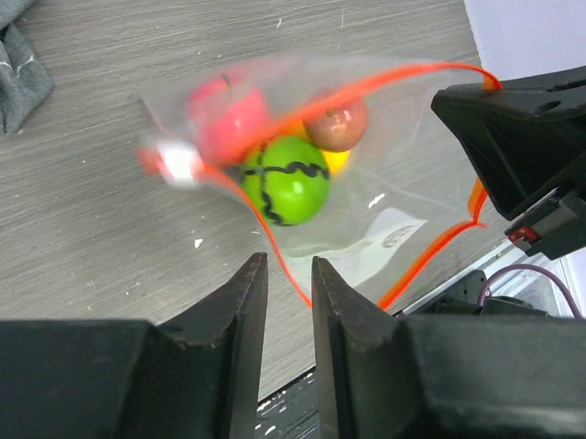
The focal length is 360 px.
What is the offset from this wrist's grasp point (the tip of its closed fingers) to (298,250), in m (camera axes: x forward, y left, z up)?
(0.273, -0.008, -0.017)

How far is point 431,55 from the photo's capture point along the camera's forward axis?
51.9cm

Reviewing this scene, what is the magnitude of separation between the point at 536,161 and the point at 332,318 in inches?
5.51

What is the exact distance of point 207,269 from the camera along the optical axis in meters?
0.378

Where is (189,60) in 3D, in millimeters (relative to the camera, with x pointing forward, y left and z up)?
(374, 109, 168)

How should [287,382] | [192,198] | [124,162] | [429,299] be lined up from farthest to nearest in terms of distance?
[429,299]
[287,382]
[192,198]
[124,162]

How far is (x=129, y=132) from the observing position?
0.349 meters

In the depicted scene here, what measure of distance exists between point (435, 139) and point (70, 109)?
0.454 m

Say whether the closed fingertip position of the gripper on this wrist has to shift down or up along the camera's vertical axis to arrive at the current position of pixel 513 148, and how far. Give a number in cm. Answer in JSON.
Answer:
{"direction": "up", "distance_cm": 5.2}

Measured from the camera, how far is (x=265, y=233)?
40.5 centimetres

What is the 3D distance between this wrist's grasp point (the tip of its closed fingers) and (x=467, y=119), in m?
0.122

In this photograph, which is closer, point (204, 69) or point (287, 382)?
point (204, 69)

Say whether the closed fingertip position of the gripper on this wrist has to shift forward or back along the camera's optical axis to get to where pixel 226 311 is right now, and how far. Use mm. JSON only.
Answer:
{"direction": "back", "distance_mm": 64}

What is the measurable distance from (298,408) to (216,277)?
0.607 feet

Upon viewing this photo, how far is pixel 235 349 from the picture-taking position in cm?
7.5

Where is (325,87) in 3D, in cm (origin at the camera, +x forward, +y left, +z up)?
(44.2, -4.0, 16.5)

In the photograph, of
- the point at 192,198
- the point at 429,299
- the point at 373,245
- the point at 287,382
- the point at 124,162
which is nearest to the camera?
the point at 124,162

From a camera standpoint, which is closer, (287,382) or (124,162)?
(124,162)

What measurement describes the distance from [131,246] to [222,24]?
0.842 ft

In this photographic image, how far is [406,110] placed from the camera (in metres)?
0.497

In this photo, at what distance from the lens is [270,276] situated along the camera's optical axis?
407 mm

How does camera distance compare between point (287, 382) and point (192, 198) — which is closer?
point (192, 198)

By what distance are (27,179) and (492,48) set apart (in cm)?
65.9

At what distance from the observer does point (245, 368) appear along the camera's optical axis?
3.60 inches

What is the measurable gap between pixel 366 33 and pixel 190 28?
231 mm

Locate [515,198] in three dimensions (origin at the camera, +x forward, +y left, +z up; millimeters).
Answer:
(180, -112, 11)

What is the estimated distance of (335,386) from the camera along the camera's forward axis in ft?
0.240
